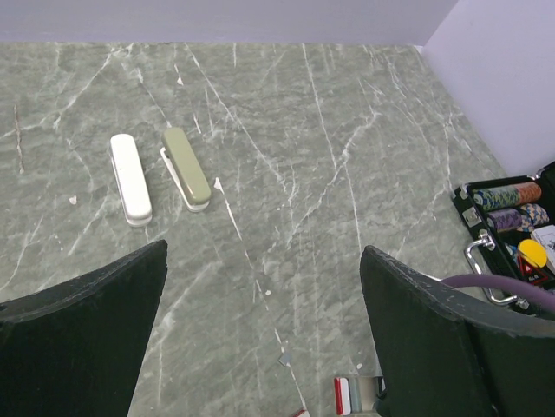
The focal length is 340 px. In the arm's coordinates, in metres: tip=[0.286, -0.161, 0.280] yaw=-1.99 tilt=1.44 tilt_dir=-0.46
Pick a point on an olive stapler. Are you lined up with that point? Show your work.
Olive stapler: pixel (186, 168)
Going straight down, the gripper lands at: (192, 349)
Gap right in the image ≈ -0.041 m
Gap up in the image ≈ 0.198 m
Image right, in the arm's axes = (cos(yaw), sin(yaw)) = (cos(-1.99), sin(-1.99)) = (-0.407, -0.913)
Image up, in the arm's axes = (-sin(yaw), cos(yaw)) = (0.913, -0.407)
Move = gap right * image right + gap up * image up = -0.041 * (-0.407, -0.913) + 0.198 * (0.913, -0.407) = (0.197, -0.043) m
Target = tip + move = (0.286, -0.161) + (0.197, -0.043) = (0.483, -0.204) m
Distance to move = sqrt(0.197^2 + (-0.043)^2) = 0.202 m
Lined up (within 0.02 m)? 0.202 >= 0.02, so no
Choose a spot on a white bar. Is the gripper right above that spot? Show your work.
White bar: pixel (129, 179)
Going straight down, the gripper lands at: (192, 349)
Gap right in the image ≈ -0.101 m
Gap up in the image ≈ 0.167 m
Image right, in the arm's axes = (cos(yaw), sin(yaw)) = (cos(-1.99), sin(-1.99)) = (-0.407, -0.913)
Image up, in the arm's axes = (-sin(yaw), cos(yaw)) = (0.913, -0.407)
Move = gap right * image right + gap up * image up = -0.101 * (-0.407, -0.913) + 0.167 * (0.913, -0.407) = (0.194, 0.024) m
Target = tip + move = (0.286, -0.161) + (0.194, 0.024) = (0.480, -0.137) m
Distance to move = sqrt(0.194^2 + 0.024^2) = 0.195 m
Lined up (within 0.02 m)? 0.195 >= 0.02, so no
